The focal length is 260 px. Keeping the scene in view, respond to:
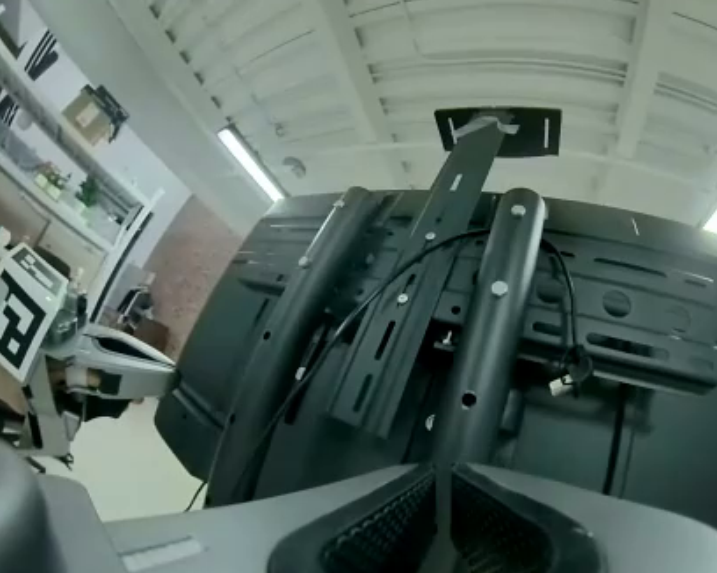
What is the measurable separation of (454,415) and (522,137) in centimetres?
56.4

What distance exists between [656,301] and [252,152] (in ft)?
7.965

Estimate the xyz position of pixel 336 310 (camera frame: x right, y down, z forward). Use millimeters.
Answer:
(-26, 28, 322)

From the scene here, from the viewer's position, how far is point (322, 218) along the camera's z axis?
63.3cm

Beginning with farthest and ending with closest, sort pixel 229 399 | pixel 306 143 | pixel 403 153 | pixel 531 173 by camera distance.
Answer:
pixel 306 143, pixel 403 153, pixel 531 173, pixel 229 399

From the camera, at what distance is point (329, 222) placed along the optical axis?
0.346m

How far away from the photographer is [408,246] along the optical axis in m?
0.321

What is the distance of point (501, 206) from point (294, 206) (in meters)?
0.614

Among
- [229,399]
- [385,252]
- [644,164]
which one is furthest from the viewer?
[644,164]

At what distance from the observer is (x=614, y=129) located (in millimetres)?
943

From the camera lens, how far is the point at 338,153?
201.5 cm

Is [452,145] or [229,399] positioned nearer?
[229,399]

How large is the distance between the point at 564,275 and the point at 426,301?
0.475 feet

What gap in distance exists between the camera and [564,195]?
145.4 cm

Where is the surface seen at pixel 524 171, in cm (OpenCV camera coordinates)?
(104.3, -82.6, 151.1)

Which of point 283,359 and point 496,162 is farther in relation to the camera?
point 496,162

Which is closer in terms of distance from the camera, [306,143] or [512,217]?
[512,217]

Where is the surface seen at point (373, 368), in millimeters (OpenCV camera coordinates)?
(12, 79, 253)

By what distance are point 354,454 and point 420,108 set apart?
1893 mm

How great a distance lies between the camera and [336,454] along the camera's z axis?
0.925 feet

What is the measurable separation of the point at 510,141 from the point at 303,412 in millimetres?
626

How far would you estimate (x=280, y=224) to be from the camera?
2.359ft

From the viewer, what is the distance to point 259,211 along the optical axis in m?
3.406
